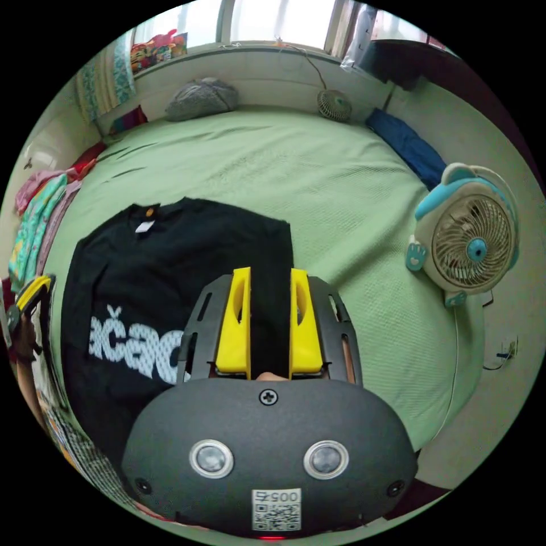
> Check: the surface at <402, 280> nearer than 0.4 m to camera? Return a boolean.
true
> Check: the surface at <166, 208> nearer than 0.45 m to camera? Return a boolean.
true
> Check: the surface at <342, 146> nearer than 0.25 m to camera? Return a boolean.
false
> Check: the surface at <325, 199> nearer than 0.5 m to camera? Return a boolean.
true
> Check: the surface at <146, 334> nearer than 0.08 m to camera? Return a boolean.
false
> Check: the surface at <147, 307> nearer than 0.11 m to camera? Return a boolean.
false
